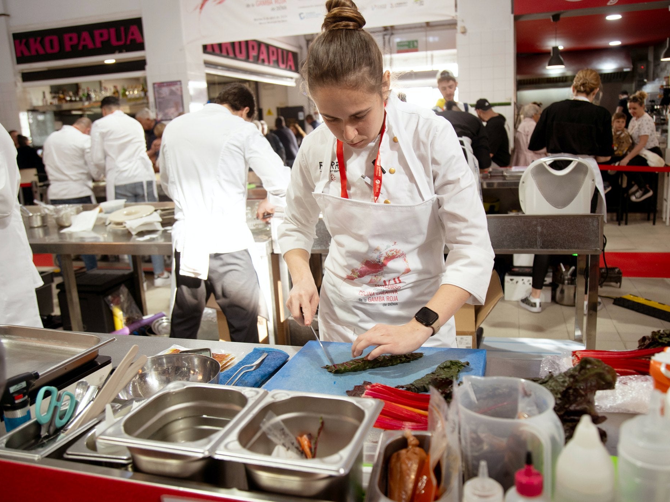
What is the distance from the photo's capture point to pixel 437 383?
1.27m

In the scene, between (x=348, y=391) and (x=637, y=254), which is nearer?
(x=348, y=391)

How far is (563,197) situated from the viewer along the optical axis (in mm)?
4007

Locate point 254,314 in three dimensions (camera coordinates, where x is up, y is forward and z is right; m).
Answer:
(-0.38, 3.18, -0.47)

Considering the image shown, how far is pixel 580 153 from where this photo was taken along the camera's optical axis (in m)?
4.87

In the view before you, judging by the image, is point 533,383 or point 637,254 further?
point 637,254

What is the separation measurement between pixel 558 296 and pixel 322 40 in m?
4.15

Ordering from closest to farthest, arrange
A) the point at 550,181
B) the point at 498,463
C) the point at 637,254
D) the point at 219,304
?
the point at 498,463 → the point at 219,304 → the point at 550,181 → the point at 637,254

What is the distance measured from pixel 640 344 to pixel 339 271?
33.8 inches

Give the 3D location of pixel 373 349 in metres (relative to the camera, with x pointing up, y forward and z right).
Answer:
(-0.25, 1.36, 0.10)

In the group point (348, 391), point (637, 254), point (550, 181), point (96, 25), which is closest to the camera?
point (348, 391)

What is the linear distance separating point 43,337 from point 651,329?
4044 millimetres

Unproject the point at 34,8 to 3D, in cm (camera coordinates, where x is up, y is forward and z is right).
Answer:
(387, 855, -479)

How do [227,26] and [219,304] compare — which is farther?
[227,26]

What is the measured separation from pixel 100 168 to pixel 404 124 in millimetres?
5234

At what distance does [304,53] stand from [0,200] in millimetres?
10810

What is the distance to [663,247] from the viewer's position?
21.3 feet

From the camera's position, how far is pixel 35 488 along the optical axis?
3.39 ft

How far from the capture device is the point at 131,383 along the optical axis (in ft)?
4.75

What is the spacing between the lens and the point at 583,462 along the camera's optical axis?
71cm

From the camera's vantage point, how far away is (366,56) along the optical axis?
1.38 m

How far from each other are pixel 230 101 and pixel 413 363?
2.10 metres

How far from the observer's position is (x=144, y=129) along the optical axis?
7346 mm
